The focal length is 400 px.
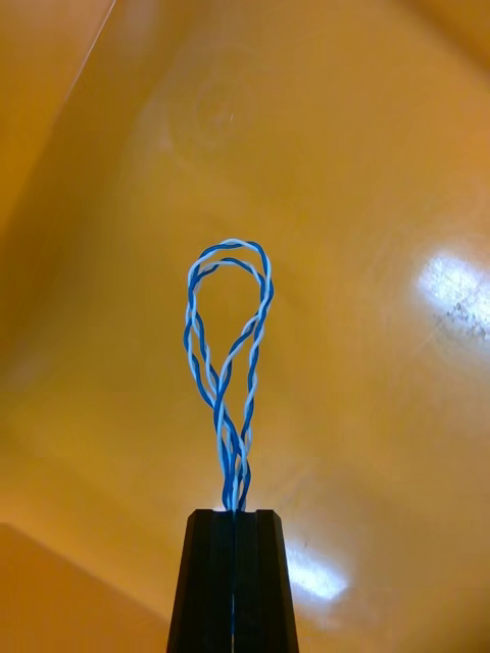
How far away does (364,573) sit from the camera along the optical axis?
0.181 metres

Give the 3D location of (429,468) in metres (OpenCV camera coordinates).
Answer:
(0.078, 0.058, 0.162)

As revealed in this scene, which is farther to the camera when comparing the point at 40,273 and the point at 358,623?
the point at 358,623

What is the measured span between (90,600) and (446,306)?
211mm

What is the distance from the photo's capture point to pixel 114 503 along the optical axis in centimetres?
18.3

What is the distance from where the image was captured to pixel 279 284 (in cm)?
14.7

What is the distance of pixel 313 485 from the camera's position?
170 mm

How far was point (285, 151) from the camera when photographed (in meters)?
0.134

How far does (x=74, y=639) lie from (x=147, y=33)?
24.5 centimetres

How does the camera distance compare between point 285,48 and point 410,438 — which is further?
point 410,438

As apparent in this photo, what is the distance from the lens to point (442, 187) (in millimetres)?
132

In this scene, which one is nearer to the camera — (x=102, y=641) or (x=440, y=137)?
(x=440, y=137)

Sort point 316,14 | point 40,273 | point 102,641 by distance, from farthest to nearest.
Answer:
point 102,641 > point 40,273 > point 316,14

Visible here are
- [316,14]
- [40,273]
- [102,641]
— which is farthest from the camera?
[102,641]

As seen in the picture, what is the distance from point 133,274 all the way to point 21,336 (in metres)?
0.055

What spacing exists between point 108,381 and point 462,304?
138mm

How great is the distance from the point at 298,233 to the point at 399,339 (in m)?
0.054

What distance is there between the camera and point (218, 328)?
0.154 meters

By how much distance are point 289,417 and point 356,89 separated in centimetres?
11.9

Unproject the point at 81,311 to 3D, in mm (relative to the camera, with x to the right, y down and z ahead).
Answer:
(-61, -6, 158)

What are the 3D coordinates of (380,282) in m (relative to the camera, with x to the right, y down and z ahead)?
(0.051, -0.016, 0.143)

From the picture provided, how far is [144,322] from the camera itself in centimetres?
15.6

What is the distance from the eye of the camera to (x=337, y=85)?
0.127 metres
